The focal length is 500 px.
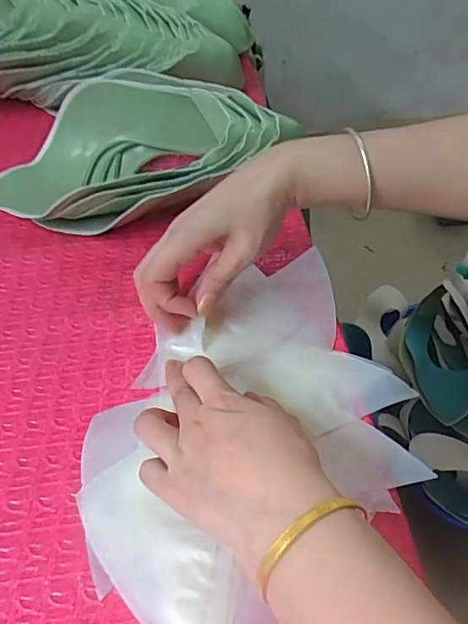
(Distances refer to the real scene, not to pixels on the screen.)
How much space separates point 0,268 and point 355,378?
0.986 feet

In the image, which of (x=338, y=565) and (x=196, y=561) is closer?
(x=338, y=565)

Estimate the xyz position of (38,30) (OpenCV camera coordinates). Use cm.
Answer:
(-19.3, -27.7, 55.3)

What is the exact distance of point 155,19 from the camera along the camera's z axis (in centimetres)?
56.7

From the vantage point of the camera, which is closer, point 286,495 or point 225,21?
point 286,495

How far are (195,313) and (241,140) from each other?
164 millimetres

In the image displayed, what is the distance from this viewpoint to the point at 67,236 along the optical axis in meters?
0.443

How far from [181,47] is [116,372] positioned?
0.367 meters

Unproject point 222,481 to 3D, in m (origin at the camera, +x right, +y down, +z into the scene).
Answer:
(-0.005, 0.077, 0.223)

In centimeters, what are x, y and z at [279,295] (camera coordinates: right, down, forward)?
(3.4, -1.2, 38.0)

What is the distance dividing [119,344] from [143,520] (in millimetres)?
135

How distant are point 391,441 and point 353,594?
14.4 centimetres

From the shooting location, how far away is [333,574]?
16.1cm

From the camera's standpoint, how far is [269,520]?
0.190 m

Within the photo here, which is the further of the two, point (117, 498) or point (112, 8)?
point (112, 8)

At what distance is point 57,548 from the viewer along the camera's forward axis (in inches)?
10.47

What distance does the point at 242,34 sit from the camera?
0.646 meters

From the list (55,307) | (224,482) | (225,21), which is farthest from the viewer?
(225,21)

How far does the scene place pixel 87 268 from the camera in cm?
42.6

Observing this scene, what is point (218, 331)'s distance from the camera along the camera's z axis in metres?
0.354

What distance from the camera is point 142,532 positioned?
26.3cm

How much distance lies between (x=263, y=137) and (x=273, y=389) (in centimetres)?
21.2

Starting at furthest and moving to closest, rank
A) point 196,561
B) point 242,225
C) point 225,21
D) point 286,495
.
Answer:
1. point 225,21
2. point 242,225
3. point 196,561
4. point 286,495
